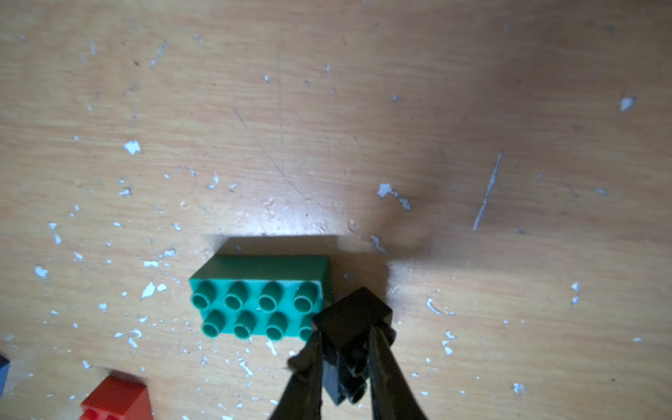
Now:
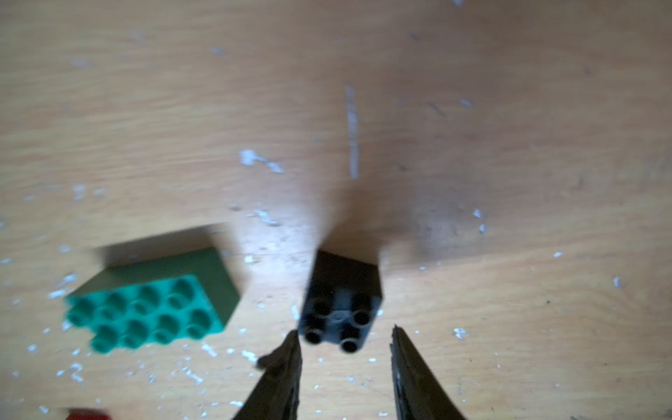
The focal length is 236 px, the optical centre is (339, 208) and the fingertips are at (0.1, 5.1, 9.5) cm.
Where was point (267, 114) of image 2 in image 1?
[416, 159]
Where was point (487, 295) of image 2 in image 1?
[557, 360]
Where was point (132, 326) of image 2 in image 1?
[244, 316]
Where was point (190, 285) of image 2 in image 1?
[318, 290]
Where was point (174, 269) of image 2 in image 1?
[288, 271]
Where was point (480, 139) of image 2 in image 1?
[602, 224]
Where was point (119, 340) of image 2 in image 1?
[226, 326]
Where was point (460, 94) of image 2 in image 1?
[599, 183]
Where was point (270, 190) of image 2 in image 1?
[392, 222]
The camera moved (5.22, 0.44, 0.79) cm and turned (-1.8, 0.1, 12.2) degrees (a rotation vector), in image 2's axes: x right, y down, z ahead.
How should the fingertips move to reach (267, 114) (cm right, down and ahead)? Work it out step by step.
Same point in image 1: (416, 159)
Lens distortion: small
Without the rotation = (416, 159) rotated by (1.8, -0.1, -12.2) degrees = (403, 136)
Disparity in x = 403 - 267 = 136 px
Pixels from centre = 403 - 339 = 64 px
Depth = (focal length * move right - pixels from centre * move ahead) / disparity = (236 * 5.22 - 64 * 0.79) / 136 = (1231.92 - 50.56) / 136 = 1181.36 / 136 = 8.7 cm
Right of the camera: about -2.7 cm
Down from the camera: about -3.2 cm
Offset = (right, down, depth) - fingertips = (-2.7, -3.2, 8.7) - (0.1, 5.1, 9.5) = (-2.8, -8.3, -0.8) cm
Between the fingers? no
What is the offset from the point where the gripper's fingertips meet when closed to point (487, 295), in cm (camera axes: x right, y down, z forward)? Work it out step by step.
Same point in image 1: (557, 360)
Lens distortion: small
Without the rotation = (557, 360) rotated by (1.8, -0.1, -12.2) degrees = (579, 301)
Disparity in x = 579 - 487 = 92 px
Pixels from centre = 579 - 339 = 240 px
Depth = (focal length * move right - pixels from centre * move ahead) / disparity = (236 * 5.22 - 240 * 0.79) / 92 = (1231.92 - 189.6) / 92 = 1042.32 / 92 = 11.3 cm
Right of the camera: about 7.1 cm
Down from the camera: about 3.9 cm
Offset = (right, down, depth) - fingertips = (7.1, 3.9, 11.3) - (0.1, 5.1, 9.5) = (7.0, -1.2, 1.8) cm
Between the fingers? no
